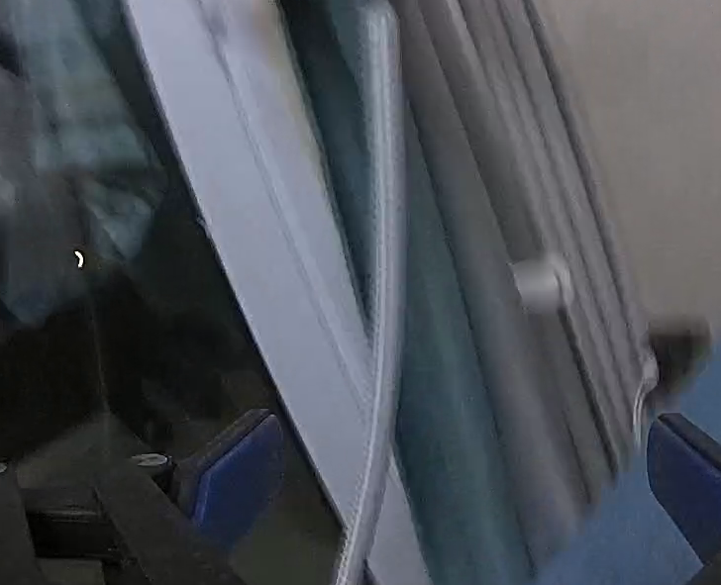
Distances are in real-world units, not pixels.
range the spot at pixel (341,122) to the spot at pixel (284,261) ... 19 cm
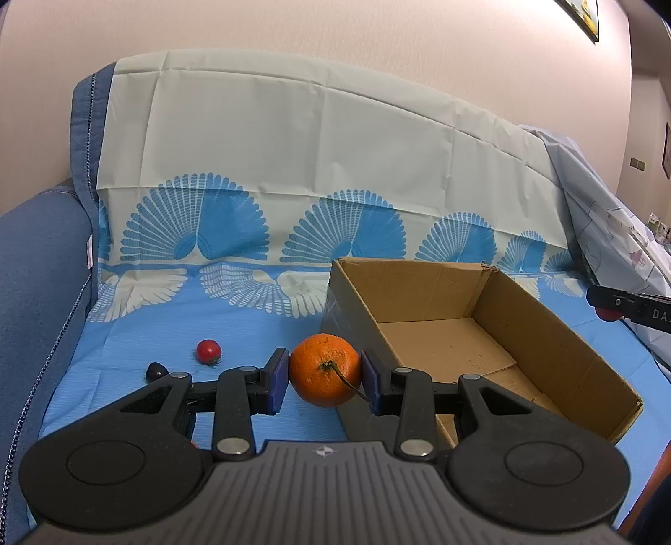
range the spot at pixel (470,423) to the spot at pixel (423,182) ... 65 cm
